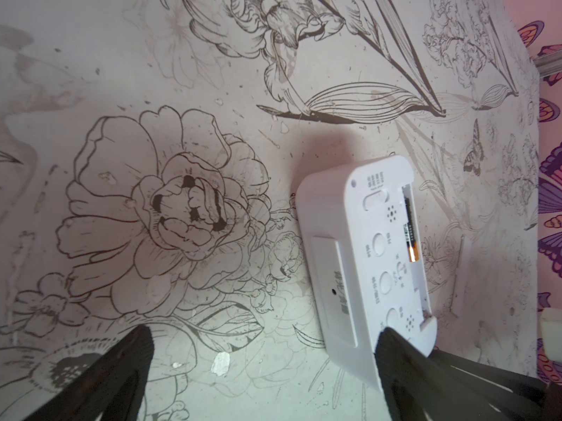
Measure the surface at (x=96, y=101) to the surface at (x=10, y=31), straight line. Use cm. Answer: 3.6 cm
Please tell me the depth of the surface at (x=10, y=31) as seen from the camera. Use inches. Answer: 3.4 in
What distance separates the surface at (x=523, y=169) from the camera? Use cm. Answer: 50.3 cm
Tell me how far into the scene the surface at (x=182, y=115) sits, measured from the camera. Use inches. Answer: 4.9 in
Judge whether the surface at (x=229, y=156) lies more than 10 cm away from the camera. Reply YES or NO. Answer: YES
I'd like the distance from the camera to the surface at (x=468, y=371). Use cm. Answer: 25.0 cm
